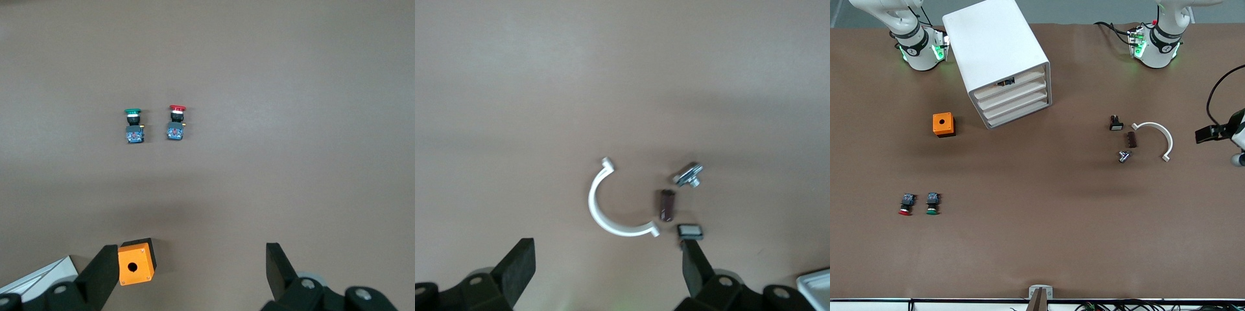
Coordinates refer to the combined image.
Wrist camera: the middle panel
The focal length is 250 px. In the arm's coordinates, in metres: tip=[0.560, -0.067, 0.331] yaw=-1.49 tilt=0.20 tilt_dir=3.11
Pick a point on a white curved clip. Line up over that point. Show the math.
White curved clip: pixel (597, 214)
Going straight down, the gripper lands at: (622, 141)
Gap right in the picture ≈ -0.055 m
Gap up in the picture ≈ -0.150 m
Picture right, in the arm's axes = (cos(yaw), sin(yaw)) = (cos(-1.49), sin(-1.49)) = (0.081, -0.997)
Picture up, in the arm's axes = (-sin(yaw), cos(yaw)) = (0.997, 0.081)
Move = gap right * picture right + gap up * picture up = -0.055 * (0.081, -0.997) + (-0.150) * (0.997, 0.081) = (-0.154, 0.043) m
Goal = tip + move = (0.560, -0.067) + (-0.154, 0.043) = (0.406, -0.024) m
Distance to move = sqrt((-0.154)^2 + 0.043^2) = 0.160 m
Lined up already (within 0.02 m)? 0.160 >= 0.02, so no
